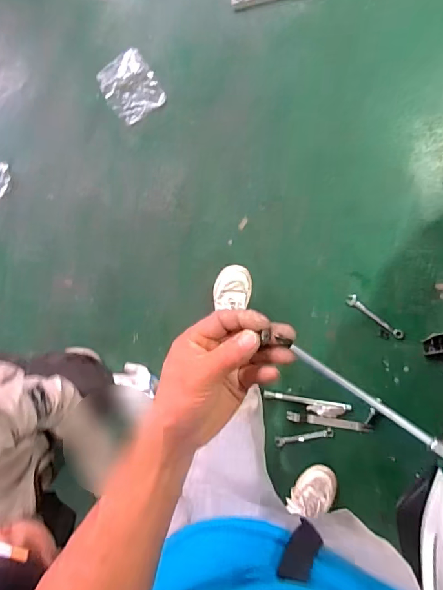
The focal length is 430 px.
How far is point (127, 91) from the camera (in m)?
1.355
